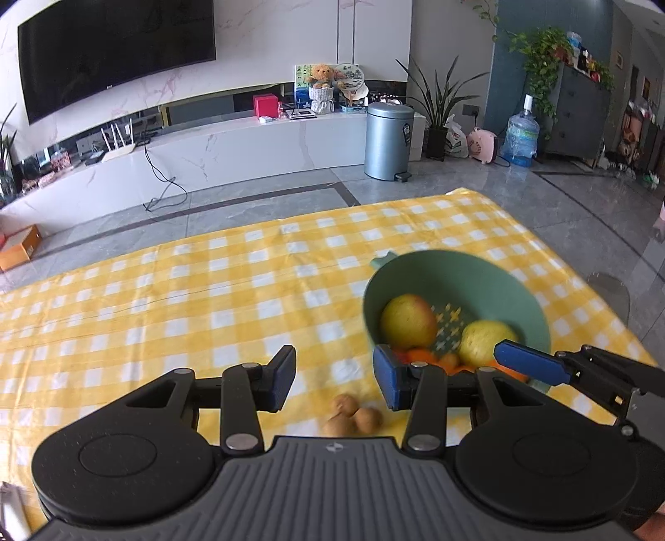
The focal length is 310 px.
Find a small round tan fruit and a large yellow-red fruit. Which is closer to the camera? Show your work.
Small round tan fruit: pixel (368, 419), depth ≈ 25.8 cm
Large yellow-red fruit: pixel (407, 323), depth ≈ 30.3 cm
Compare the depths: 25.8 < 30.3
Closer to the camera: small round tan fruit
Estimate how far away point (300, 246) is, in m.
0.483
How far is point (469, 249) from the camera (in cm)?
48.4
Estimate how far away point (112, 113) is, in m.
1.247
